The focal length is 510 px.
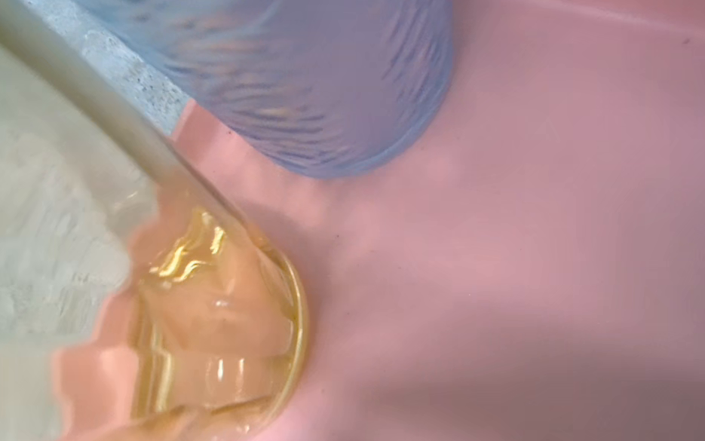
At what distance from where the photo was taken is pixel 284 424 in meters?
0.133

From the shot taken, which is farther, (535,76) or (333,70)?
(535,76)

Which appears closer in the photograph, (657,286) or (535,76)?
(657,286)

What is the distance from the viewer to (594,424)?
116mm

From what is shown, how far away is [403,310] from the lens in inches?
5.27

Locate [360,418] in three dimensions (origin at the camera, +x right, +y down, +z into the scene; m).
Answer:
(0.002, 0.048, 0.129)

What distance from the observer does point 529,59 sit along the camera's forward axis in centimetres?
14.6

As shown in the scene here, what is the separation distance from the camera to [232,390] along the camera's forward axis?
0.136 metres

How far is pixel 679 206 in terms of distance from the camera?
0.126m

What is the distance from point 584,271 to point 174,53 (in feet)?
0.337

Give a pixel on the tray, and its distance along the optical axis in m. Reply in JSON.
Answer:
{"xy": [681, 271], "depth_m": 0.121}

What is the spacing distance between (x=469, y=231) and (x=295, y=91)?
0.058 meters

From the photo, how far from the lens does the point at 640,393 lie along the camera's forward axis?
11.6 centimetres

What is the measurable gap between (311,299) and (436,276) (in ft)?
0.114

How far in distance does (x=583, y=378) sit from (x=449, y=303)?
34 mm

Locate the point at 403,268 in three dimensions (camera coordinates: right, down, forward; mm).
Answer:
(13, 12, 137)

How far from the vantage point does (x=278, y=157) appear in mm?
140
